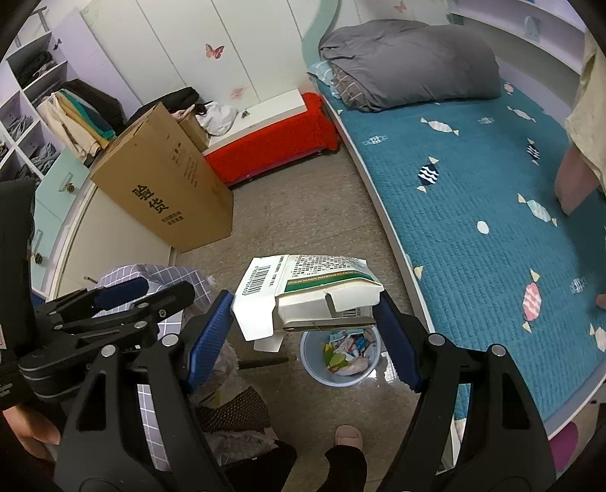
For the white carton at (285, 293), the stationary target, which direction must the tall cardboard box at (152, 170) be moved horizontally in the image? right
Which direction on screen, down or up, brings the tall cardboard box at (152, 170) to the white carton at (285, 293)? down
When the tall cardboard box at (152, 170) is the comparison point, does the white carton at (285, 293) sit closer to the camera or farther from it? closer
